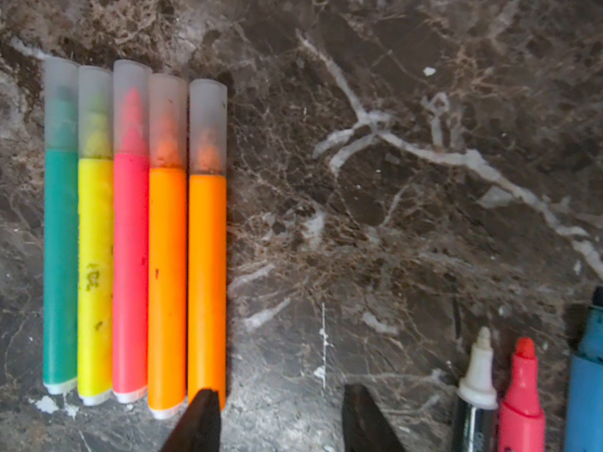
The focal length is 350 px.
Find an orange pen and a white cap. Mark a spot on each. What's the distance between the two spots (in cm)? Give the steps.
Orange pen: at (166, 87), depth ~ 14.2 cm
White cap: at (476, 390), depth ~ 13.4 cm
Difference in the image plane ~ 16.6 cm
Depth difference = 14.2 - 13.4 = 0.8 cm
Straight-line distance = sqrt(difference in the image plane**2 + depth difference**2) = sqrt(16.6**2 + 0.8**2) = 16.6 cm
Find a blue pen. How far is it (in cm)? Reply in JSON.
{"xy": [590, 426], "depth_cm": 13.0}
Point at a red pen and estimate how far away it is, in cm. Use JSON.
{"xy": [521, 414], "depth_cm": 13.3}
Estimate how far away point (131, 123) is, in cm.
14.5
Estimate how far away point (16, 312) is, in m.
0.17
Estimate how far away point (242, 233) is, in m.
0.15
